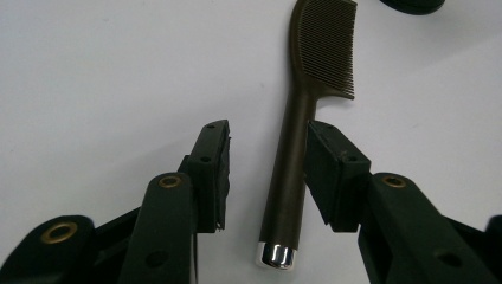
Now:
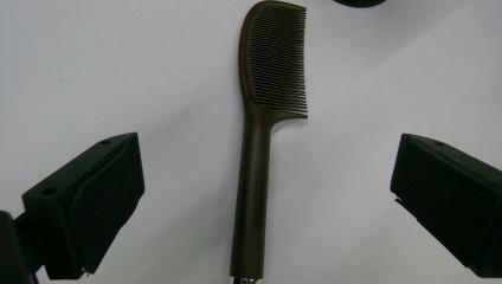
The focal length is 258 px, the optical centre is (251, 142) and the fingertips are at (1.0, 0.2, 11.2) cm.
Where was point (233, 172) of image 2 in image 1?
[271, 137]
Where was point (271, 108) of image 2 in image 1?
[319, 81]
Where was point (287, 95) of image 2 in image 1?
[334, 73]
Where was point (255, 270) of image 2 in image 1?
[289, 238]
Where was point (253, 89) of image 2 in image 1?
[302, 61]
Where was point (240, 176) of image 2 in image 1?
[281, 141]
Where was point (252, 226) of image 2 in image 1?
[291, 190]
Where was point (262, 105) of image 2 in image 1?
[310, 76]
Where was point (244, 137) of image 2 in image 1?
[289, 102]
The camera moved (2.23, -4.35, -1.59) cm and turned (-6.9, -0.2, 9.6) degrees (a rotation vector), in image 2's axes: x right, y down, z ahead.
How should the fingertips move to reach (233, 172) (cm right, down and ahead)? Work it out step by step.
Same point in image 1: (271, 137)
Lens distortion: small
Without the rotation = (271, 137) rotated by (6.9, 0.2, -9.6) degrees = (268, 102)
Disparity in y = 102 - 172 = -70 px
Pixels from centre = 102 - 142 = -40 px
Depth = (focal length * move down - pixels from centre * move ahead) / disparity = (258 * (-4.35) - (-40) * (-1.59)) / (-70) = (-1122.3 - 63.6) / (-70) = -1185.9 / (-70) = 16.9 cm
Right of the camera = (x - centre x) * depth / focal length = (233 - 251) * 16.9 / 258 = -1.2 cm
Down from the camera = (y - centre y) * depth / focal length = (172 - 142) * 16.9 / 258 = 2.0 cm
Offset = (right, down, depth) - fingertips = (-1.2, 2.0, 16.9) - (1.0, 0.2, 11.2) = (-2.2, 1.8, 5.7) cm
Would closing now pinch that exact spot? no
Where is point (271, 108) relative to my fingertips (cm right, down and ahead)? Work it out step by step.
Same point in image 1: (319, 81)
Lens distortion: small
Without the rotation = (319, 81) rotated by (6.9, 0.2, -9.6) degrees = (308, 36)
Disparity in y = 36 - 108 = -72 px
Pixels from centre = 36 - 142 = -106 px
Depth = (focal length * move down - pixels from centre * move ahead) / disparity = (258 * (-4.35) - (-106) * (-1.59)) / (-72) = (-1122.3 - 168.54) / (-72) = -1290.84 / (-72) = 17.9 cm
Right of the camera = (x - centre x) * depth / focal length = (271 - 251) * 17.9 / 258 = 1.4 cm
Down from the camera = (y - centre y) * depth / focal length = (108 - 142) * 17.9 / 258 = -2.4 cm
Offset = (right, down, depth) - fingertips = (1.4, -2.4, 17.9) - (1.0, 0.2, 11.2) = (0.4, -2.6, 6.7) cm
Would closing now pinch that exact spot? no
